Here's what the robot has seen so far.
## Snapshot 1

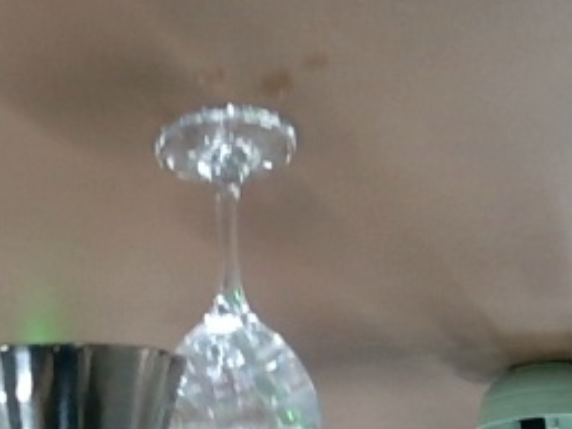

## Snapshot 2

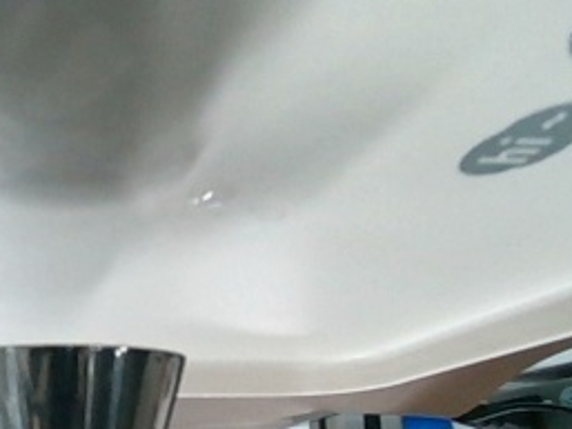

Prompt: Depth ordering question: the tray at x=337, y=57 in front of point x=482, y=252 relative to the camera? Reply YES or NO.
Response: YES

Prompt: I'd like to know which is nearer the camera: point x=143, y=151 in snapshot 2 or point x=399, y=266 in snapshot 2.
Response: Point x=143, y=151 in snapshot 2 is in front.

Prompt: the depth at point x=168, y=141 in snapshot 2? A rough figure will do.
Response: The depth is 141 mm.

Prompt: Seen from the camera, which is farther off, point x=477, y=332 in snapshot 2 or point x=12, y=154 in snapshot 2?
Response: It would be point x=477, y=332 in snapshot 2.

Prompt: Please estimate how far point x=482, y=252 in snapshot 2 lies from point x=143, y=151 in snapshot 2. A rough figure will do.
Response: Somewhere around 105 mm.

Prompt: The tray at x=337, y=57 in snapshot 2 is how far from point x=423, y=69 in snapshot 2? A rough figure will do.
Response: Roughly 14 mm in a straight line.

